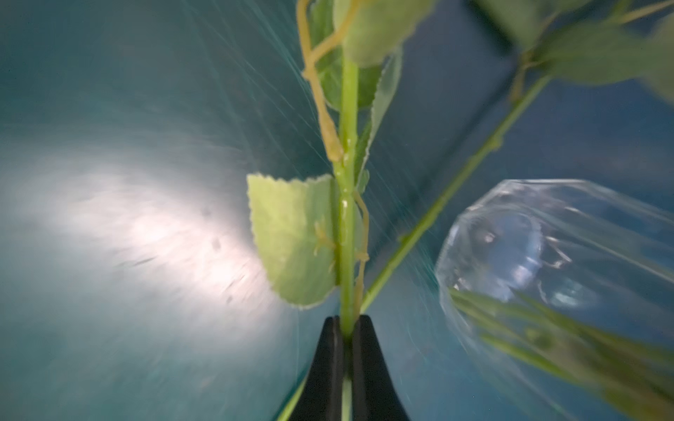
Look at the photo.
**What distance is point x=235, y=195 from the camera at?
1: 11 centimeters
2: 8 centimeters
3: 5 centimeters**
1: 11 centimeters

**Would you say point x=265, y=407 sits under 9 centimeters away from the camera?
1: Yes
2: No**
2: No

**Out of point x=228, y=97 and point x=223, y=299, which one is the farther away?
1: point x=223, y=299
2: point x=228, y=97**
1: point x=223, y=299

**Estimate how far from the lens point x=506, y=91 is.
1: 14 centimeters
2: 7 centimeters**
1: 14 centimeters

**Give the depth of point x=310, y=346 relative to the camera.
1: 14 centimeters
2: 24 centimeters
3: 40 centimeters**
1: 14 centimeters

